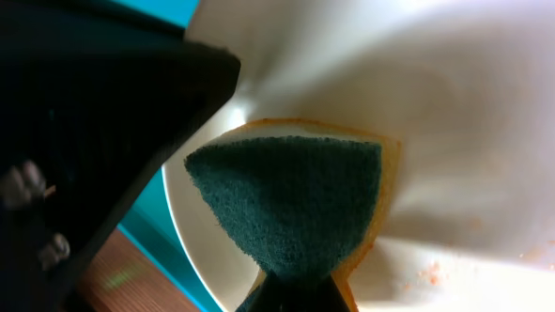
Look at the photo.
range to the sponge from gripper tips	3.9 cm
